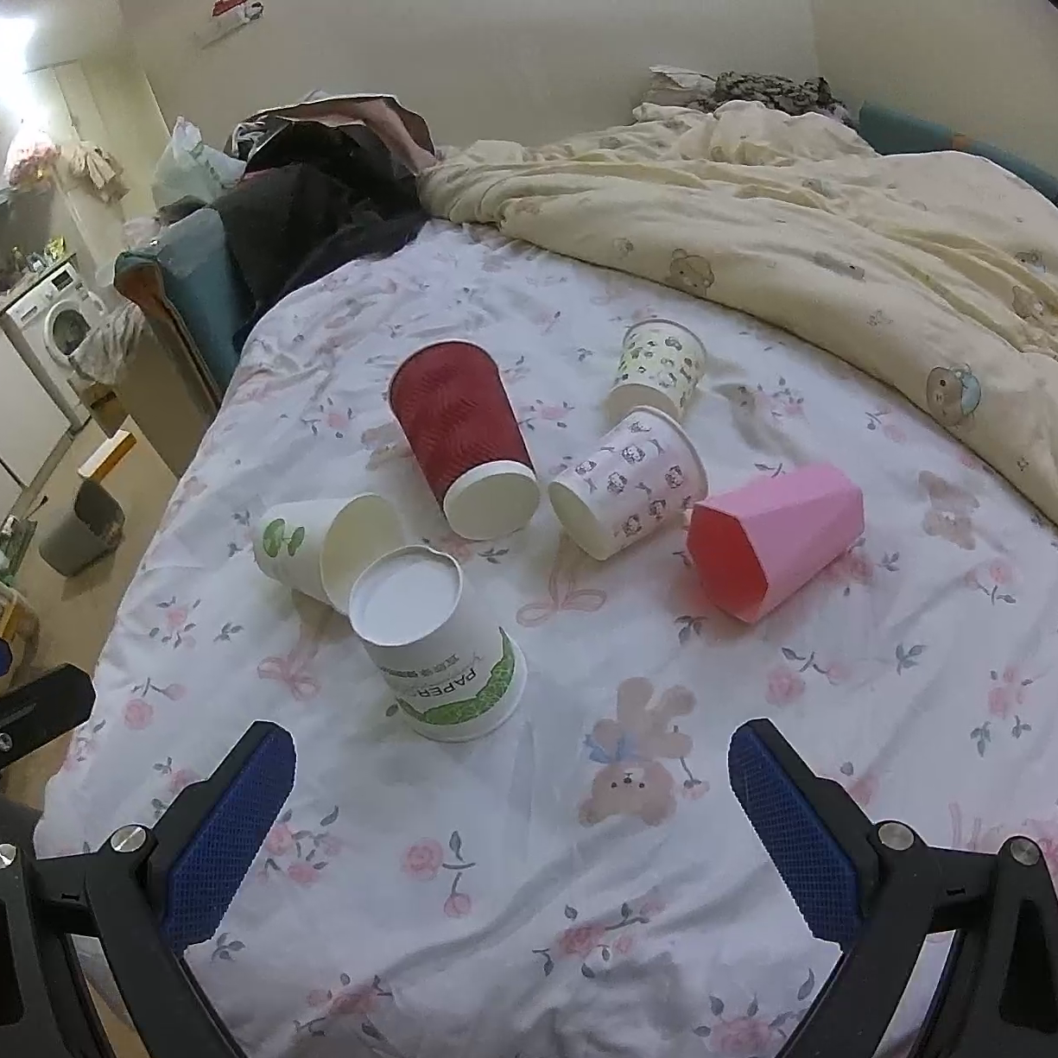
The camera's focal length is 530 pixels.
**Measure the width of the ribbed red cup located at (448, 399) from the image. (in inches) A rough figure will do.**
About 3 inches

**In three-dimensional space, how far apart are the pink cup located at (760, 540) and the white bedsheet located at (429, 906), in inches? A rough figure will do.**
About 9 inches

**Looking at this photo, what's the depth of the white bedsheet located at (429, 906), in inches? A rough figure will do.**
About 8 inches

